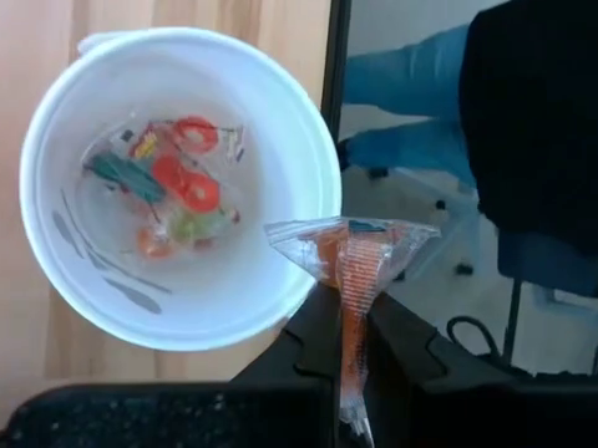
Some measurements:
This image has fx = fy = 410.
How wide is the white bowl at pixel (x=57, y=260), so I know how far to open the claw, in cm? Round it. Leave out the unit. 14
